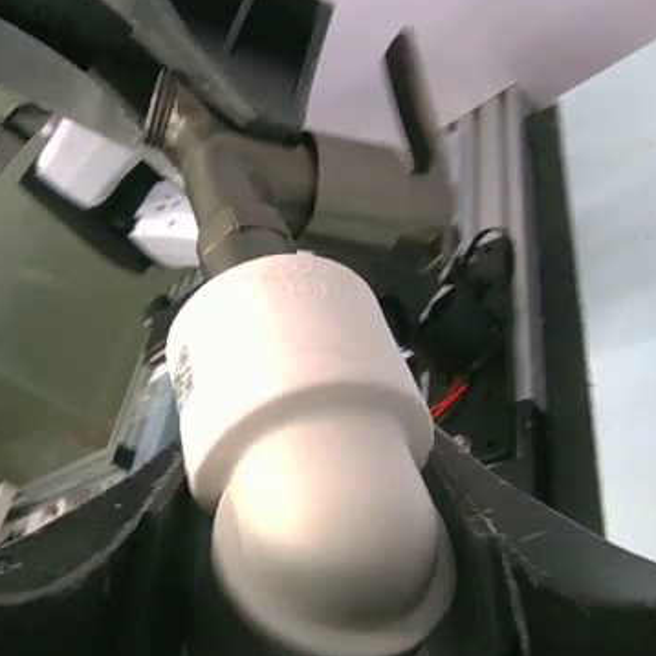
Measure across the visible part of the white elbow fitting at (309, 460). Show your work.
True size ≈ 4.1 cm
Opposite edges: (190, 481), (430, 440)
Apparent size = sqrt((430 - 190)^2 + (481 - 440)^2) = 243 px
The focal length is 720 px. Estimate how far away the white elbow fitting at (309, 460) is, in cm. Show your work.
Depth = focal length * true size / apparent size = 720 * 4.1 / 243 = 12.1 cm
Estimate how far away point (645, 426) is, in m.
0.404
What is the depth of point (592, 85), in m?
0.608
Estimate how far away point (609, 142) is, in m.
0.555
